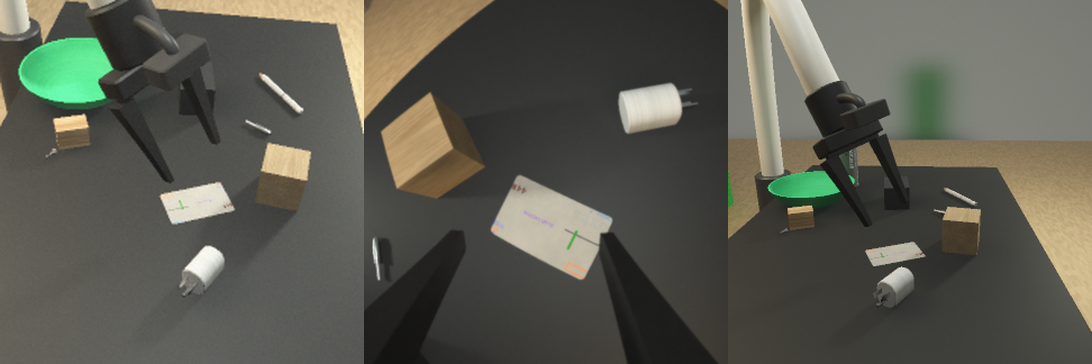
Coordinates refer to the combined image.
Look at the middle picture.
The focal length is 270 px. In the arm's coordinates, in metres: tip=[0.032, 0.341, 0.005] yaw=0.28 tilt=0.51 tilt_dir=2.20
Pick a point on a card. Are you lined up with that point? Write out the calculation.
Card: at (551, 227)
Spot straight below the gripper: (552, 238)
Error right in the image ~ -0.001 m
Error up in the image ~ 0.010 m
Image right, in the arm's axes = (cos(yaw), sin(yaw)) = (cos(0.28), sin(0.28)) = (0.961, 0.276)
Image up, in the arm's axes = (-sin(yaw), cos(yaw)) = (-0.276, 0.961)
Move = error right * image right + error up * image up = -0.001 * (0.961, 0.276) + 0.010 * (-0.276, 0.961) = (-0.004, 0.009) m
New position = tip + move = (0.032, 0.341) + (-0.004, 0.009) = (0.028, 0.350) m
Length of the move = sqrt((-0.004)**2 + 0.009**2) = 0.010 m
Lined up (within 0.02 m)? 0.010 < 0.02, so yes
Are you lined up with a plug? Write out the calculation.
Plug: at (652, 107)
Spot straight below the gripper: (552, 238)
Error right in the image ~ 0.078 m
Error up in the image ~ 0.091 m
Image right, in the arm's axes = (cos(yaw), sin(yaw)) = (cos(0.28), sin(0.28)) = (0.961, 0.276)
Image up, in the arm's axes = (-sin(yaw), cos(yaw)) = (-0.276, 0.961)
Move = error right * image right + error up * image up = 0.078 * (0.961, 0.276) + 0.091 * (-0.276, 0.961) = (0.050, 0.109) m
New position = tip + move = (0.032, 0.341) + (0.050, 0.109) = (0.082, 0.450) m
Length of the move = sqrt(0.050**2 + 0.109**2) = 0.120 m
Lined up (within 0.02 m)? 0.120 >= 0.02, so no
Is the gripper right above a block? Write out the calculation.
Block: at (430, 148)
Spot straight below the gripper: (552, 238)
Error right in the image ~ -0.080 m
Error up in the image ~ 0.062 m
Image right, in the arm's axes = (cos(yaw), sin(yaw)) = (cos(0.28), sin(0.28)) = (0.961, 0.276)
Image up, in the arm's axes = (-sin(yaw), cos(yaw)) = (-0.276, 0.961)
Move = error right * image right + error up * image up = -0.080 * (0.961, 0.276) + 0.062 * (-0.276, 0.961) = (-0.094, 0.038) m
New position = tip + move = (0.032, 0.341) + (-0.094, 0.038) = (-0.062, 0.379) m
Length of the move = sqrt((-0.094)**2 + 0.038**2) = 0.101 m
Lined up (within 0.02 m)? 0.101 >= 0.02, so no
